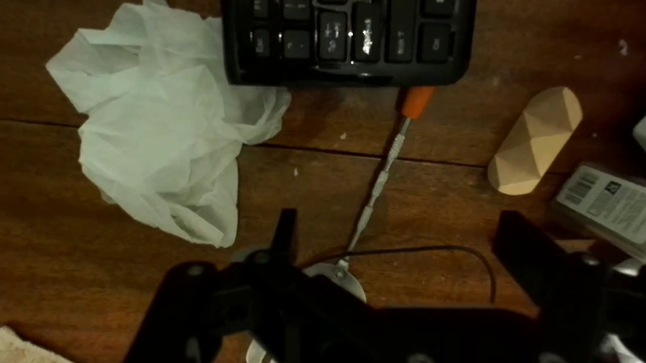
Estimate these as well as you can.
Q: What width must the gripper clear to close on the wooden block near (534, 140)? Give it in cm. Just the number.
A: 3.3
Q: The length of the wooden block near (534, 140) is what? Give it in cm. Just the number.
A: 7.5
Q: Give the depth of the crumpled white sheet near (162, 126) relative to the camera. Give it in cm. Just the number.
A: 21.6
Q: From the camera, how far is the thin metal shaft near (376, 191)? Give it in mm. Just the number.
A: 257
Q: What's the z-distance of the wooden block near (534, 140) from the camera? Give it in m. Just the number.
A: 0.237
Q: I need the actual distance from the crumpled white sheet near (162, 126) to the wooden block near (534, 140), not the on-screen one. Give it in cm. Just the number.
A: 23.0
